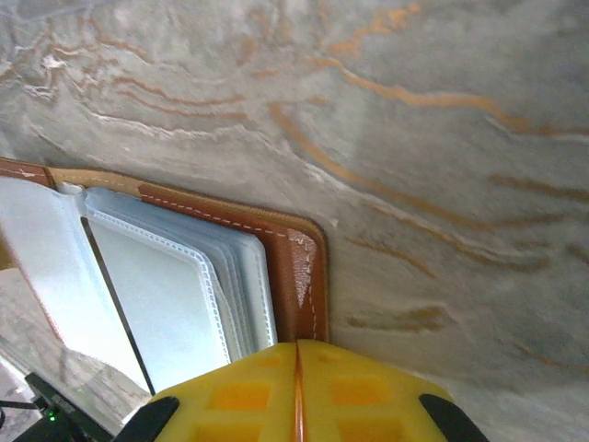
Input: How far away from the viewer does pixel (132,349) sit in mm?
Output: The camera is 143 mm from pixel (132,349).
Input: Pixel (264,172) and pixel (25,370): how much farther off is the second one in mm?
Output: My estimate is 385 mm.
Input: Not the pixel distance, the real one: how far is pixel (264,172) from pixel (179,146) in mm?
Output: approx 26 mm
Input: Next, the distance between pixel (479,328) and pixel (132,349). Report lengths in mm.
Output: I'd say 130 mm.
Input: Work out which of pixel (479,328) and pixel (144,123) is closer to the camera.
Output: Looks like pixel (479,328).
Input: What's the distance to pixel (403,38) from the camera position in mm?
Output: I'd estimate 50 mm.
